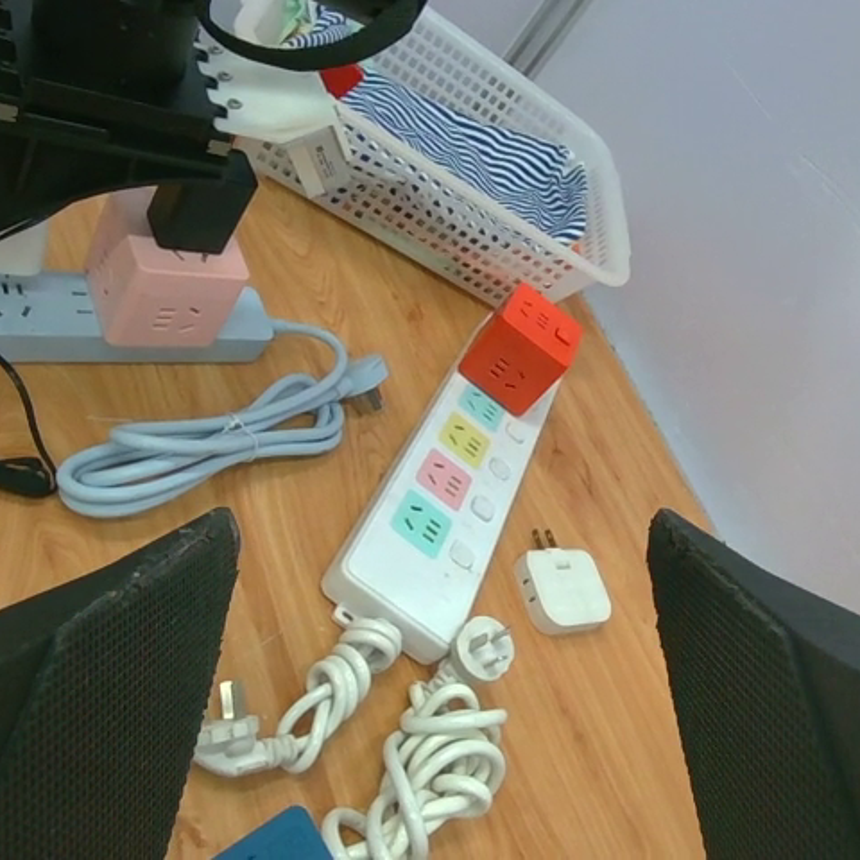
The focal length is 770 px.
Gust hitting the pink socket block at (163,291) on its outward-facing side: would it move left or right in the photo? -> right
Treating the picture as a map oriented with north at the top, which is further south: the pink socket block at (163,291) or the plug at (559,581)? -> the plug
In a left-right flipped copy of this image, is the pink socket block at (163,291) to the left or right of the gripper? -> right
